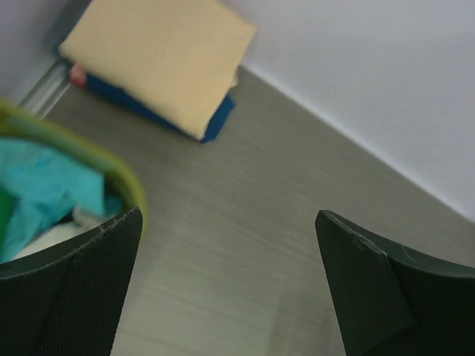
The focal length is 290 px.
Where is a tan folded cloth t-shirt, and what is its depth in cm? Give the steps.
Position in the image: (159, 62)
Opposite edges: (81, 15), (236, 82)
Size in the image = √((236 - 81)² + (82 - 15)²) = 169 px
True size ≈ 24.1 cm
Distance = focal length · true size / size in the image = 290 · 24.1 / 169 = 41.4 cm
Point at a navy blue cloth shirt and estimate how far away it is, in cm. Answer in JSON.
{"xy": [217, 124], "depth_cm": 50.3}
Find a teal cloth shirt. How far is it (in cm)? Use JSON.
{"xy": [52, 189], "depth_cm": 33.7}
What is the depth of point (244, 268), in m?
0.520
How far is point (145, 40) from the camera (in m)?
0.432
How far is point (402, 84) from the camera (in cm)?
54.7
